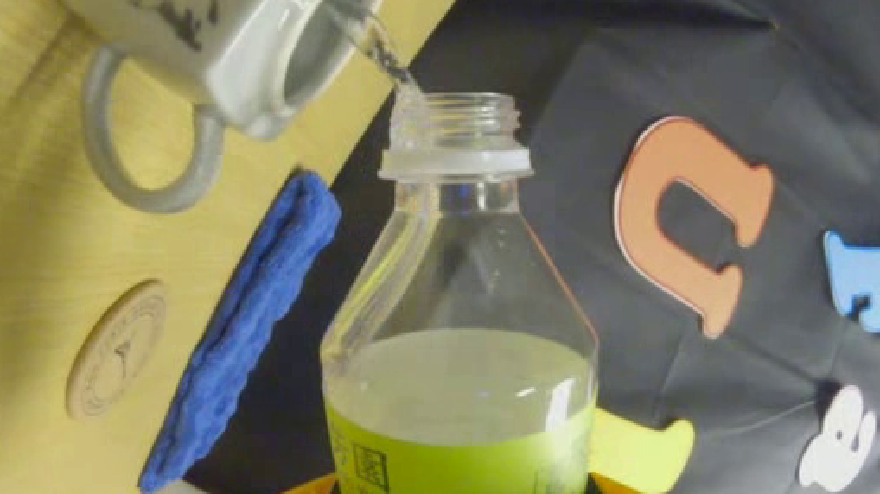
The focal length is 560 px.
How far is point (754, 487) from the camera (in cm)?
80.6
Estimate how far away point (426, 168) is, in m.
0.111
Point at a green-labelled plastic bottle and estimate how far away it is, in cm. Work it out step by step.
Location: (460, 339)
Endpoints: (324, 388), (595, 397)
Apparent size = √((595 - 324)² + (397 - 388)²) = 271 px
Physical size ≈ 5.5 cm
Distance = focal length · physical size / apparent size = 560 · 5.5 / 271 = 11.4 cm
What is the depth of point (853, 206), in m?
1.034
